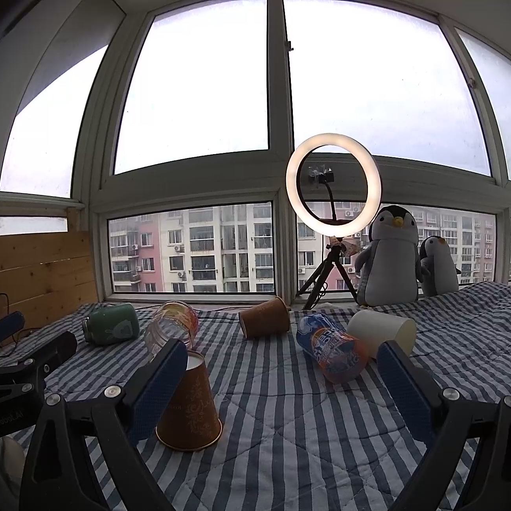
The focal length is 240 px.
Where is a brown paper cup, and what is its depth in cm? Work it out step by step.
Location: (267, 318)
Edges: (241, 329), (287, 311)
Size in pixels = sqrt((287 - 241)^2 + (329 - 311)^2) = 49 px
Real size: about 9.4 cm
Distance from the camera = focal length * real size / size in pixels = 240 * 9.4 / 49 = 46.0 cm
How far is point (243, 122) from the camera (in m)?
0.669
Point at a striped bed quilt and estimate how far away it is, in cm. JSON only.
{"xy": [302, 440], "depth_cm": 19.6}
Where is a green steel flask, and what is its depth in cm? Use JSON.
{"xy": [108, 325], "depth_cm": 38.4}
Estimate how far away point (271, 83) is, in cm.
62.4
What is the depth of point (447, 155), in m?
0.687
